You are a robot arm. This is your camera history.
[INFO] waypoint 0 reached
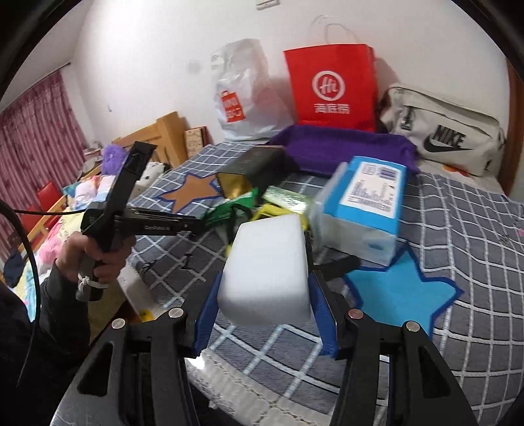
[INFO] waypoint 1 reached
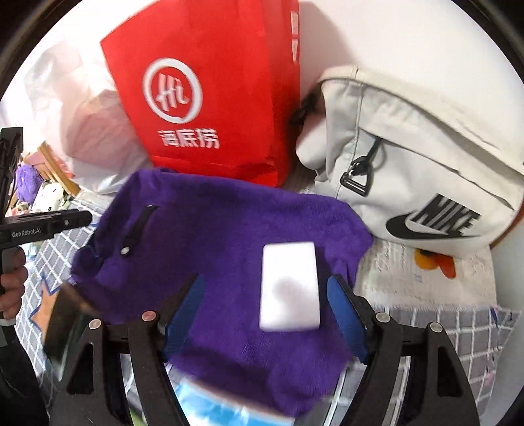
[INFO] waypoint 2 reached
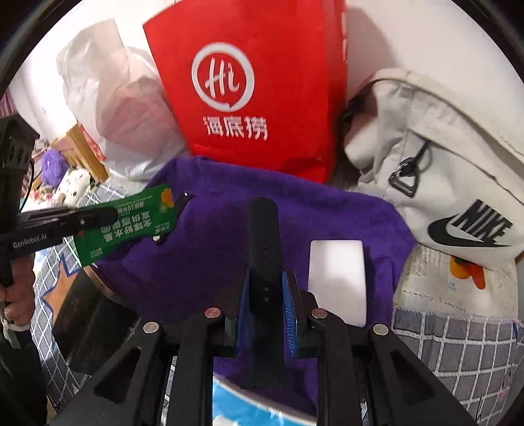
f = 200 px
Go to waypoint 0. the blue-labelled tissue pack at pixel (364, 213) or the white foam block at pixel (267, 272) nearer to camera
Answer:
The white foam block
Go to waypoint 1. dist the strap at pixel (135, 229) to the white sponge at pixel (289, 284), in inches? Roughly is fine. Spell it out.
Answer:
Nine inches
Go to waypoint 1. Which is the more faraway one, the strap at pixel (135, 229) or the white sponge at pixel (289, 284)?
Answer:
The strap
